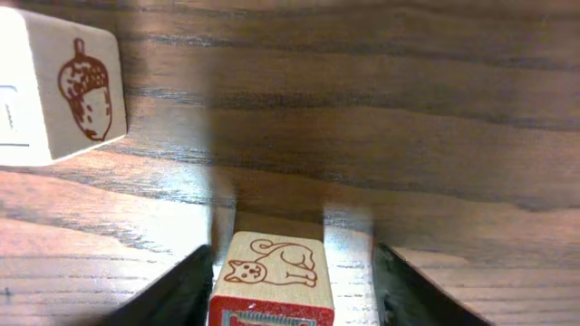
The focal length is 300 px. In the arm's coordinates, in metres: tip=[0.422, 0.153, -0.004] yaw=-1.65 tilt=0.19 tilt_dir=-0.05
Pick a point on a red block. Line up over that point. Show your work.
Red block: pixel (275, 271)
Where the gripper would land: (286, 260)
Error right in the image ≈ -0.003 m
Error up in the image ≈ 0.009 m (as if seen from straight overhead; perspective puts the point's pixel below the landing spot)
Image right, in the arm's axes = (cos(yaw), sin(yaw)) = (cos(-1.65), sin(-1.65)) = (-0.079, -0.997)
Image up, in the arm's axes = (-sin(yaw), cos(yaw)) = (0.997, -0.079)
Move = error right × image right + error up × image up = -0.003 × (-0.079, -0.997) + 0.009 × (0.997, -0.079) = (0.009, 0.002) m
Target = tip + move = (0.422, 0.153) + (0.009, 0.002) = (0.431, 0.155) m
Length of the move = √(0.009² + 0.002²) = 0.009 m
Lined up already (within 0.02 m)? 0.009 < 0.02, so yes
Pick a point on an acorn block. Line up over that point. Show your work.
Acorn block: pixel (55, 86)
Where the gripper would land: (286, 260)
Error right in the image ≈ -0.048 m
Error up in the image ≈ 0.056 m
Image right, in the arm's axes = (cos(yaw), sin(yaw)) = (cos(-1.65), sin(-1.65)) = (-0.079, -0.997)
Image up, in the arm's axes = (-sin(yaw), cos(yaw)) = (0.997, -0.079)
Move = error right × image right + error up × image up = -0.048 × (-0.079, -0.997) + 0.056 × (0.997, -0.079) = (0.060, 0.043) m
Target = tip + move = (0.422, 0.153) + (0.060, 0.043) = (0.482, 0.196) m
Length of the move = √(0.060² + 0.043²) = 0.074 m
Lined up already (within 0.02 m)? 0.074 ≥ 0.02, so no
